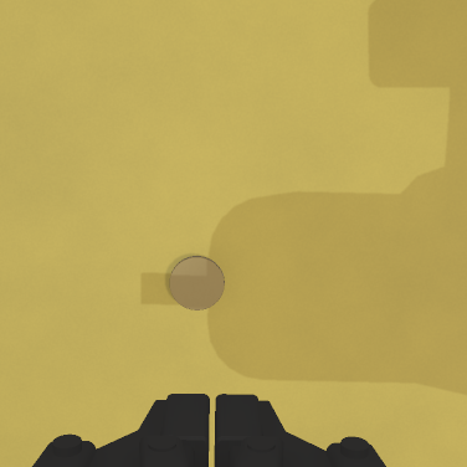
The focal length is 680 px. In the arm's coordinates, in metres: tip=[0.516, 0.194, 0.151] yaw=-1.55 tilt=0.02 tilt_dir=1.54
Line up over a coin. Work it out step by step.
Coin: pixel (196, 282)
Spot straight below the gripper: (220, 306)
Offset right in the image ≈ -0.008 m
Offset up in the image ≈ 0.009 m
Image right, in the arm's axes = (cos(yaw), sin(yaw)) = (cos(-1.55), sin(-1.55)) = (0.021, -1.000)
Image up, in the arm's axes = (-sin(yaw), cos(yaw)) = (1.000, 0.021)
Move = offset right × image right + offset up × image up = -0.008 × (0.021, -1.000) + 0.009 × (1.000, 0.021) = (0.009, 0.008) m
Goal = tip + move = (0.516, 0.194) + (0.009, 0.008) = (0.525, 0.202) m
Distance to move = √(0.009² + 0.008²) = 0.012 m
Already lined up (within 0.02 m)? 0.012 < 0.02, so yes
